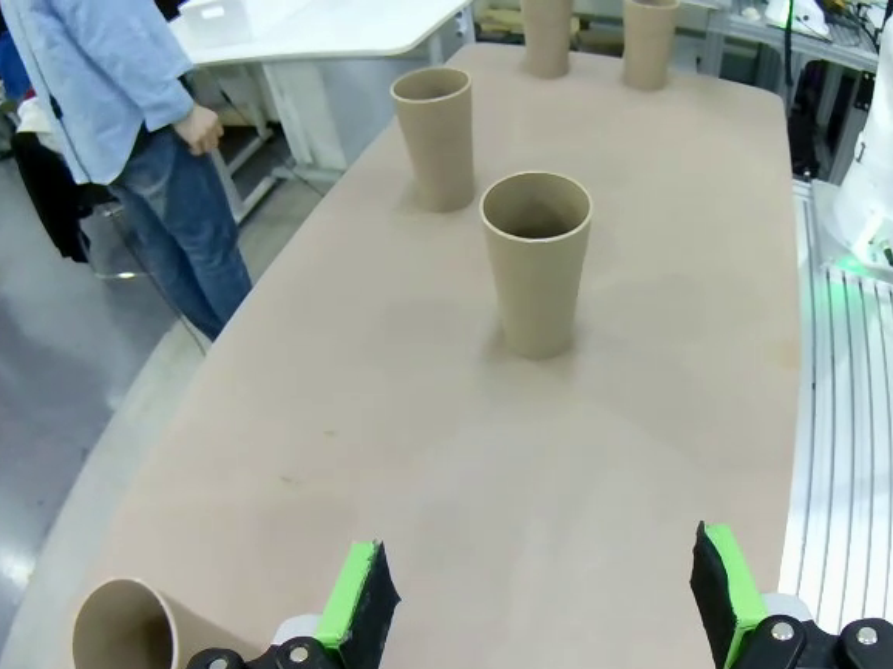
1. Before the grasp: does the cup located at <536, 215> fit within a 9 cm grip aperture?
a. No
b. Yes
b
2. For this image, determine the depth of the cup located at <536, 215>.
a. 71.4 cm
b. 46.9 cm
b
